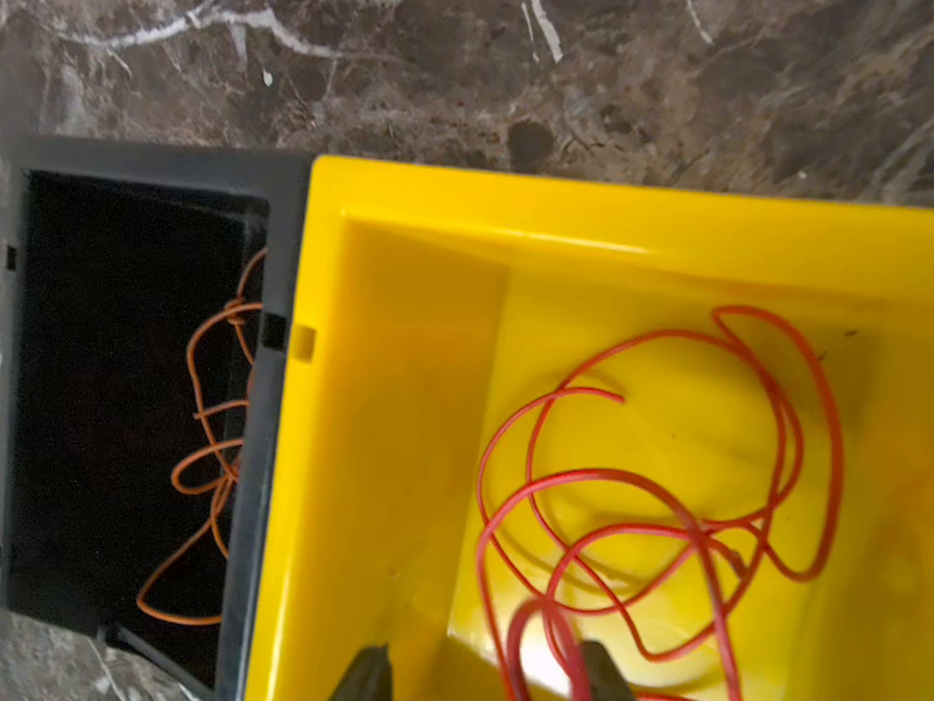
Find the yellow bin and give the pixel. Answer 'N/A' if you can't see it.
(714, 206)
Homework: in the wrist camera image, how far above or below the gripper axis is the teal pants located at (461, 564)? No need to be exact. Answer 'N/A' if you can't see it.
N/A
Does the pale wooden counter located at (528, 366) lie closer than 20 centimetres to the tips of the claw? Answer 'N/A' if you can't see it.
N/A
